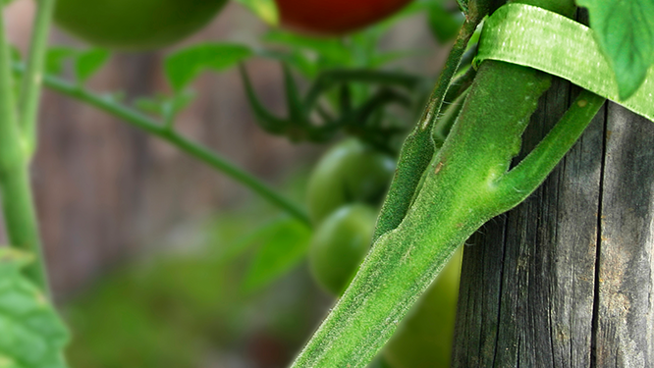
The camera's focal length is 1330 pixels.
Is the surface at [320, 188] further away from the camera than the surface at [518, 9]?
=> yes
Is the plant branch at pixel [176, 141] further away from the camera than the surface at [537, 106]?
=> yes
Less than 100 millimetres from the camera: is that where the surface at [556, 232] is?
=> no
